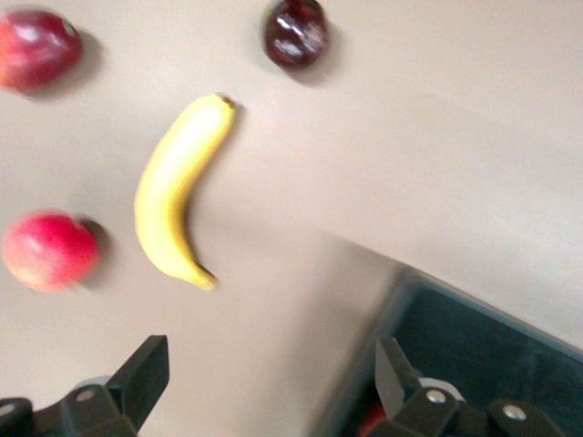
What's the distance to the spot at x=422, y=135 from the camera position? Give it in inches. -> 12.7
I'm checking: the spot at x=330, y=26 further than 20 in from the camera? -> no
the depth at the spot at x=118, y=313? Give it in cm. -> 40.3
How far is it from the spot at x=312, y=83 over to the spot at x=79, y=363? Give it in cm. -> 41.9
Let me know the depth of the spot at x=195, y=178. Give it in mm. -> 367
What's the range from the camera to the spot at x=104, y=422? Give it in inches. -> 3.4
